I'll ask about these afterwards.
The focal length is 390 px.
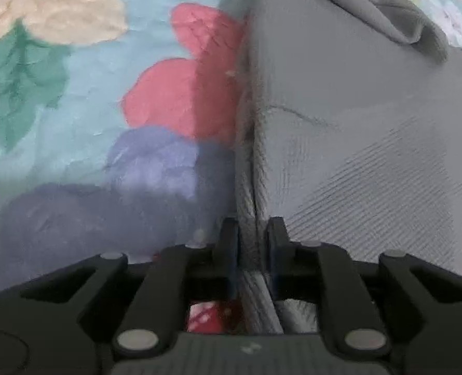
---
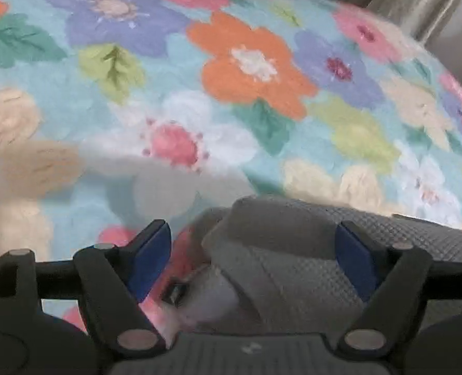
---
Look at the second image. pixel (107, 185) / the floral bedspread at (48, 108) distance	8 cm
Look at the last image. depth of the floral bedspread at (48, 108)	27 cm
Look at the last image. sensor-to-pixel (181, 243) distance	26 cm
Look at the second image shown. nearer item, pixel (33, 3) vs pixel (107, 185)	Pixel (107, 185)
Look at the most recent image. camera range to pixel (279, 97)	41 cm
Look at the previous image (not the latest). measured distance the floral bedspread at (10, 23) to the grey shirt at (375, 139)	22 cm
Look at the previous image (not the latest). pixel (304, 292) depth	10 cm
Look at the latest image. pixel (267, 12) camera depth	52 cm
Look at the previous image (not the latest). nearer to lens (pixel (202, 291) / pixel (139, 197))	Pixel (202, 291)
